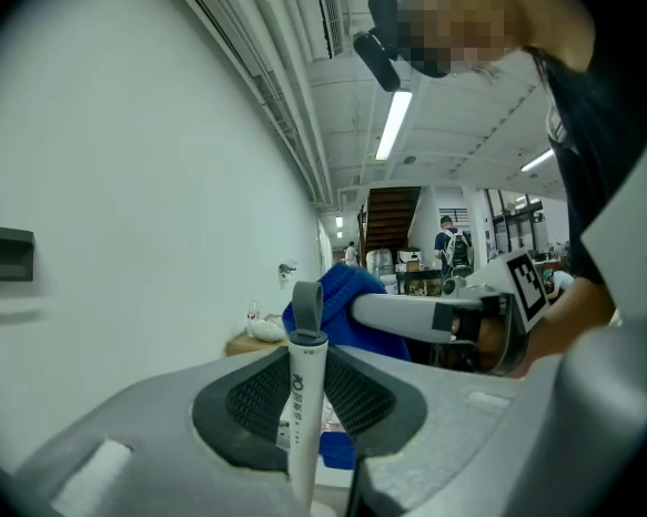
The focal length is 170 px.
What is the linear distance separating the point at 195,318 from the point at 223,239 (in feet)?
1.479

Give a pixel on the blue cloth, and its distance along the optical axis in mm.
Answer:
[341, 297], 132 mm

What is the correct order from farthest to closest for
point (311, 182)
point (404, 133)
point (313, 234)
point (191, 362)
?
1. point (313, 234)
2. point (311, 182)
3. point (404, 133)
4. point (191, 362)

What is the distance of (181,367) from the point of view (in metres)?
0.451

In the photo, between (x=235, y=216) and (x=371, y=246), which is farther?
(x=371, y=246)

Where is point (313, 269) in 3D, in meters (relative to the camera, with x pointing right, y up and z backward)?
(-0.205, -0.217, -3.453)

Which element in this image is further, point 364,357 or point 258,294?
point 258,294

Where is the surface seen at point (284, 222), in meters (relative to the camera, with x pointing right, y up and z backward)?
(-0.449, 0.425, -1.906)

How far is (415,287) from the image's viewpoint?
3.242m

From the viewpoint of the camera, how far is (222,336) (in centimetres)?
73.0

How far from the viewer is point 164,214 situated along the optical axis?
1.564ft

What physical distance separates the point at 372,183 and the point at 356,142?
3.638 feet

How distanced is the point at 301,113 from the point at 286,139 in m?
0.437

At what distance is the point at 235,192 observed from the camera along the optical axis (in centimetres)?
97.7

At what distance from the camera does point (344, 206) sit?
161.59 inches

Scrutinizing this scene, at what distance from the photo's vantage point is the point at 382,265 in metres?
4.204

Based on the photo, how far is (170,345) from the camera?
1.421 feet

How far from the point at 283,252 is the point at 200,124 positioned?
53.42 inches
